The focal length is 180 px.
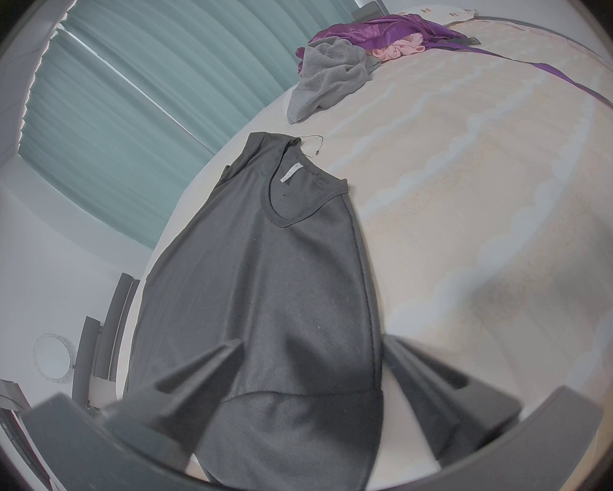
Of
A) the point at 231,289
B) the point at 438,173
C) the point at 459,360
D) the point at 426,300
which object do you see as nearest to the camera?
the point at 459,360

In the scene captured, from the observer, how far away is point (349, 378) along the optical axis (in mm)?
75

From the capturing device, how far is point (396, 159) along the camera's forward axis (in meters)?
0.13

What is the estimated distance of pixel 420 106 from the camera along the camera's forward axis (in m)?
0.15

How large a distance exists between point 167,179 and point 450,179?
2.04 m

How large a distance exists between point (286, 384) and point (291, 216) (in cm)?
13.6

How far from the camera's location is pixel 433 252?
8.6 cm

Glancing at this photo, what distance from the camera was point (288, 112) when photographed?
13.04 inches

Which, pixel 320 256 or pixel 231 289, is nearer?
pixel 320 256

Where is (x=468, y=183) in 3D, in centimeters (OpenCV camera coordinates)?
(10.3, -4.0, 8.9)

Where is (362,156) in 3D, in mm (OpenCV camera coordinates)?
(53, -85, 160)

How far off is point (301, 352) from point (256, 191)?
22.4cm

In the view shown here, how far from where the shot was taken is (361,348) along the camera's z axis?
8.0 centimetres

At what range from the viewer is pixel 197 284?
231 mm

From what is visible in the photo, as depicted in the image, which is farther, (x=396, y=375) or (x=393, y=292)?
(x=393, y=292)

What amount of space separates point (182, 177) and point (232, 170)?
1550 millimetres

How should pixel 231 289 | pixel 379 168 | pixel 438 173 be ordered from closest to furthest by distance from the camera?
pixel 438 173 < pixel 379 168 < pixel 231 289

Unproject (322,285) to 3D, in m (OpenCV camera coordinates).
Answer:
(0.010, 0.026, 0.115)

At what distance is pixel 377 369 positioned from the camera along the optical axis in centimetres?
7.3

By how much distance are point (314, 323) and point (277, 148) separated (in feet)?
1.00

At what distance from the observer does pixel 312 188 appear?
17.1 cm

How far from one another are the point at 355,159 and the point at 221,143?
160.3 cm

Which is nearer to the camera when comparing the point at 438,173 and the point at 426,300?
the point at 426,300
